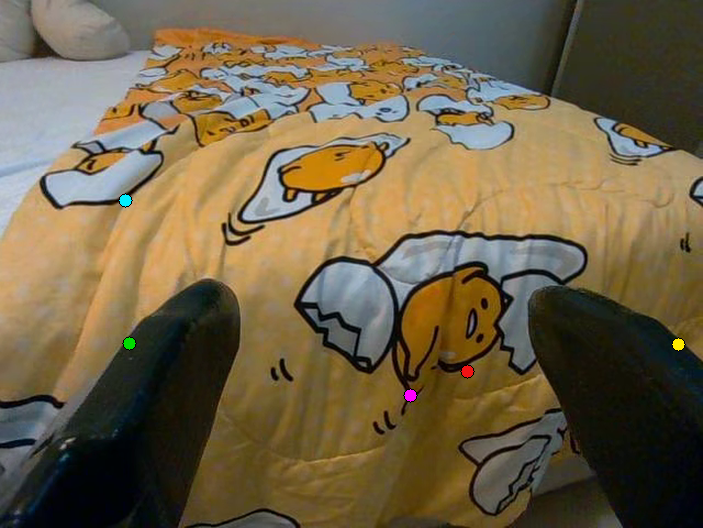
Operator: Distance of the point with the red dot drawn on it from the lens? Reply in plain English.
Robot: Close to 48.3 cm.
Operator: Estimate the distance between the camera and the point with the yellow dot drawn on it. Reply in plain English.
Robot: Close to 7.1 cm.
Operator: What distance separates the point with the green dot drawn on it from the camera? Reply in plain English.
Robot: It's roughly 7.1 cm from the lens.
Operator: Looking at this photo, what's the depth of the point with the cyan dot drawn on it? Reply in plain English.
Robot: Roughly 45.2 cm.
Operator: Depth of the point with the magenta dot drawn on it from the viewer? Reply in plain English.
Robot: It's about 46.3 cm away.
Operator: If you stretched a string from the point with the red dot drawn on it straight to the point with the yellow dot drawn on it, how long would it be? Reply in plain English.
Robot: approx 43.2 cm
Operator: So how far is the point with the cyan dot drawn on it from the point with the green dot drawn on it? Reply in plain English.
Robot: Just about 43.5 cm.
